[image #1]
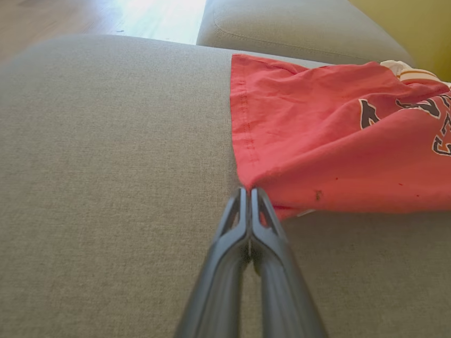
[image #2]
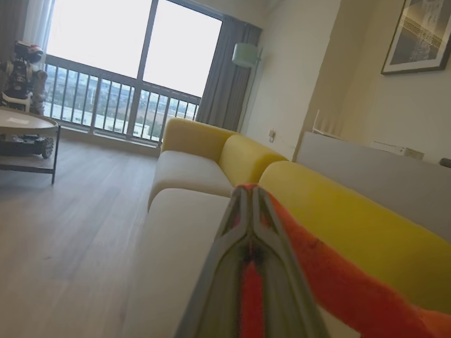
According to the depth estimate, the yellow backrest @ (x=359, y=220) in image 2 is 82.9 cm from the camera.
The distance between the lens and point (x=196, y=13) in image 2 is 315.9 cm.
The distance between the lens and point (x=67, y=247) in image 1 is 16.3 cm.
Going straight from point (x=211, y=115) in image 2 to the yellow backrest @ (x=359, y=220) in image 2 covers 276.4 cm.
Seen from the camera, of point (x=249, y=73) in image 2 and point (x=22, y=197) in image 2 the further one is point (x=249, y=73) in image 2.
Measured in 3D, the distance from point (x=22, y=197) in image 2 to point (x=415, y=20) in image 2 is 257.2 cm.
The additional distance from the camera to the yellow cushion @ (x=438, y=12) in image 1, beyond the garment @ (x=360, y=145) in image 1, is 40.4 cm.
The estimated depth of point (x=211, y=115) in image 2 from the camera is 337.4 cm.
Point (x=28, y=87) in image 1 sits 27.0 cm from the camera.
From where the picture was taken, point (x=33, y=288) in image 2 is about 107.4 cm away.
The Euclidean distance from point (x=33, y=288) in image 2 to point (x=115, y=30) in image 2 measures 295.3 cm.
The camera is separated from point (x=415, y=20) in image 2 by 129.4 cm.
